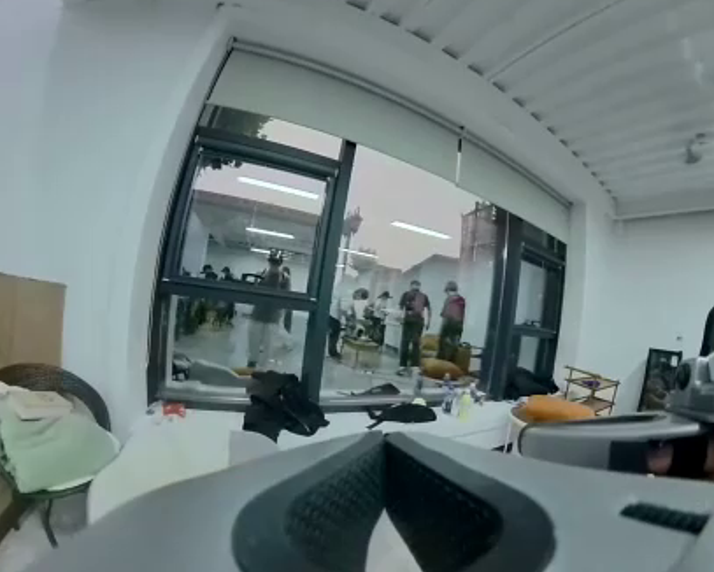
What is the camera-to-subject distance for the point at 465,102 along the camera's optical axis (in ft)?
5.370

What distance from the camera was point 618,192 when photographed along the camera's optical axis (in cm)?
237.1

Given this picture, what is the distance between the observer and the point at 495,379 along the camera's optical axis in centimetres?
212.8

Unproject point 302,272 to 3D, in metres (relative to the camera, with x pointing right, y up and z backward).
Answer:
(-0.325, 0.080, -1.577)

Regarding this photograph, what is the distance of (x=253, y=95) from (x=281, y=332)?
143.5cm

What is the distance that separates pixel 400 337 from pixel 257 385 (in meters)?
1.027

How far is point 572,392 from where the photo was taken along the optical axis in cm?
187.1

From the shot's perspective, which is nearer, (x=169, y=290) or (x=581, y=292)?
(x=169, y=290)

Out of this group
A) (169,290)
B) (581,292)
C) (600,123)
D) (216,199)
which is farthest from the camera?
(581,292)

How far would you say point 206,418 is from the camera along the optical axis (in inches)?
47.81

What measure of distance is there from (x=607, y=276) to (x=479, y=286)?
2101mm

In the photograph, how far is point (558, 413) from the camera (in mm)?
1372

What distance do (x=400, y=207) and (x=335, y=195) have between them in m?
0.498

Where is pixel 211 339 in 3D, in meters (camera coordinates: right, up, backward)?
(-0.867, -0.306, -1.465)

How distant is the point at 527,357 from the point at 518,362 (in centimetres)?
19.9

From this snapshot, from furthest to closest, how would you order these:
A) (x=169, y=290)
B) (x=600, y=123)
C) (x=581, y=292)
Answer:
(x=581, y=292), (x=600, y=123), (x=169, y=290)

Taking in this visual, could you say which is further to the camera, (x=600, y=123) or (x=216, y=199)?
(x=600, y=123)

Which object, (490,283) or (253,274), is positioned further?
(490,283)

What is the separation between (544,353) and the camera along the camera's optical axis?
2.537 meters

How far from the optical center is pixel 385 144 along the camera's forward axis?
1648 mm

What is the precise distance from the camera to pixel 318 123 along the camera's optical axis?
149.1cm

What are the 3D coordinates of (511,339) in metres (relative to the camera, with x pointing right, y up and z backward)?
(1.401, -0.479, -2.134)

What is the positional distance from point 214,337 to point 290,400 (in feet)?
1.921
